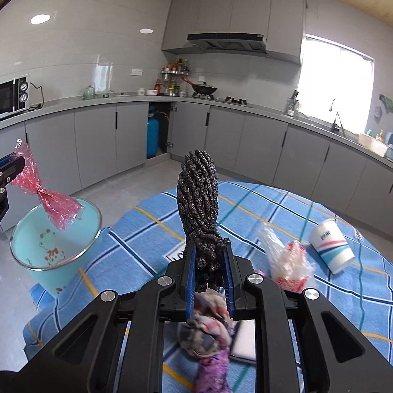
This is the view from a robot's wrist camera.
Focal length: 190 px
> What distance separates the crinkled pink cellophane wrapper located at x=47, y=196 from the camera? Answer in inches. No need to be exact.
The distance from the camera to the crinkled pink cellophane wrapper located at x=47, y=196 is 7 in.
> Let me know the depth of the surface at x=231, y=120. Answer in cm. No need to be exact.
Along the camera's viewing axis, the surface at x=231, y=120 is 179 cm out.
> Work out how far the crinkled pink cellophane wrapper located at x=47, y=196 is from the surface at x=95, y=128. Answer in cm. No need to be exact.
distance from the crinkled pink cellophane wrapper located at x=47, y=196 to the surface at x=95, y=128 is roughly 139 cm
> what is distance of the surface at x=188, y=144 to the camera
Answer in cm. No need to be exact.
In this image, the depth of the surface at x=188, y=144 is roughly 216 cm.
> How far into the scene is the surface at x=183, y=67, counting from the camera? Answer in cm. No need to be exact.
The distance from the camera to the surface at x=183, y=67 is 223 cm.
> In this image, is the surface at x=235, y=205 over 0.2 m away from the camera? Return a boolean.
true
